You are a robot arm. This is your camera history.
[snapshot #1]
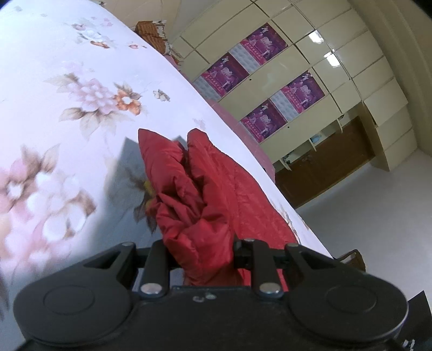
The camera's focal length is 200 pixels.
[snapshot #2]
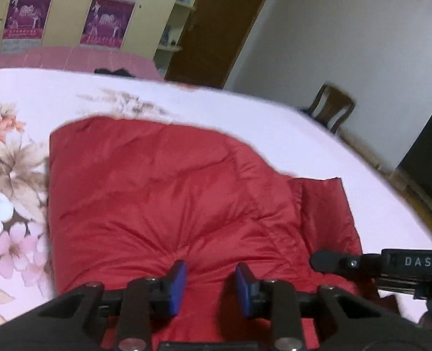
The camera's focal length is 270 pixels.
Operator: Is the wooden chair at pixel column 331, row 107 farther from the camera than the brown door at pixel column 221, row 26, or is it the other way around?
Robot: brown door
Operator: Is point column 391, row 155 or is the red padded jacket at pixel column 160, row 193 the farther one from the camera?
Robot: point column 391, row 155
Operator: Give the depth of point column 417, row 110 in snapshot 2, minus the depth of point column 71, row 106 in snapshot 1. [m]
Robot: 1.310
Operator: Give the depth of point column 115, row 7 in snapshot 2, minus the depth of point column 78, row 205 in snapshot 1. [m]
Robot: 1.708
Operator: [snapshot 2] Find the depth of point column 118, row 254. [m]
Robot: 0.134
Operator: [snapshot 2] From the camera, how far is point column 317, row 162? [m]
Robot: 0.625
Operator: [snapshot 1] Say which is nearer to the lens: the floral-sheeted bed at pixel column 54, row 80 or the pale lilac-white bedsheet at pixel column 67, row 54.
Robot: floral-sheeted bed
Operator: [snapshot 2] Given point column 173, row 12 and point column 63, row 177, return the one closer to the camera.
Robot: point column 63, row 177
